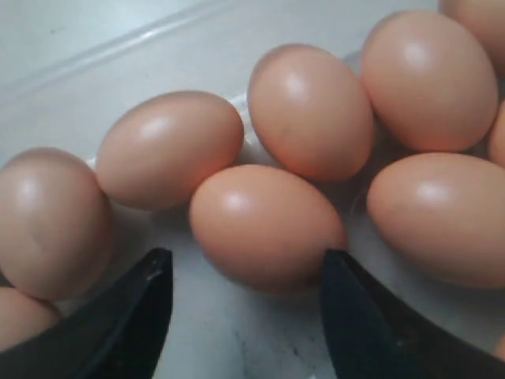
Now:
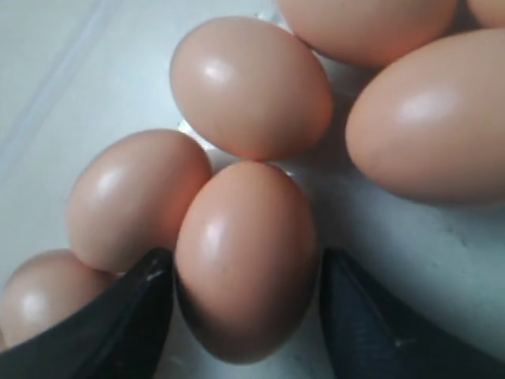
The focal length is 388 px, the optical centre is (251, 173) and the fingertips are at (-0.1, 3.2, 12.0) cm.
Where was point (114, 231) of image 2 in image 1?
[140, 170]
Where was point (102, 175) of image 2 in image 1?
[151, 119]
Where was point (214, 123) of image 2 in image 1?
[283, 125]
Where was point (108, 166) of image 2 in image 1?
[160, 114]
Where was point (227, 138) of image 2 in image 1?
[283, 142]
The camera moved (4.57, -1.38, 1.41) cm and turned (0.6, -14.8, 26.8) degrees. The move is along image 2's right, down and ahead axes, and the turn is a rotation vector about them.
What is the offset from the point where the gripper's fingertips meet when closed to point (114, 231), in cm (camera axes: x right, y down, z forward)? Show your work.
In image 1: (140, 170)
Lens distortion: small
Corrected for the turn = (140, 170) rotated by (-0.6, 14.8, -26.8) degrees = (251, 200)
Disparity in x = 251 - 114 = 137 px
Pixels from centre = 251 - 251 = 0 px
Depth = (focal length * move right - pixels from centre * move ahead) / disparity = (388 * 4.57 - 0 * 1.41) / 137 = (1773.16 - 0) / 137 = 1773.16 / 137 = 12.9 cm
Right of the camera = (x - centre x) * depth / focal length = (114 - 251) * 12.9 / 388 = -4.6 cm
Down from the camera = (y - centre y) * depth / focal length = (231 - 173) * 12.9 / 388 = 1.9 cm
Offset = (right, down, depth) - fingertips = (-4.6, 1.9, 12.9) - (-0.1, 3.2, 12.0) = (-4.5, -1.3, 0.9) cm
Between the fingers? maybe
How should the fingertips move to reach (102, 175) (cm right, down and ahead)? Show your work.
In image 1: (151, 119)
Lens distortion: small
Corrected for the turn = (151, 119) rotated by (-0.6, 14.8, -26.8) degrees = (238, 151)
Disparity in x = 238 - 102 = 136 px
Pixels from centre = 238 - 251 = -13 px
Depth = (focal length * move right - pixels from centre * move ahead) / disparity = (388 * 4.57 - (-13) * 1.41) / 136 = (1773.16 - (-18.33)) / 136 = 1791.49 / 136 = 13.2 cm
Right of the camera = (x - centre x) * depth / focal length = (102 - 251) * 13.2 / 388 = -5.1 cm
Down from the camera = (y - centre y) * depth / focal length = (175 - 173) * 13.2 / 388 = 0.1 cm
Offset = (right, down, depth) - fingertips = (-5.1, 0.1, 13.2) - (-0.1, 3.2, 12.0) = (-5.0, -3.1, 1.2) cm
Between the fingers? no
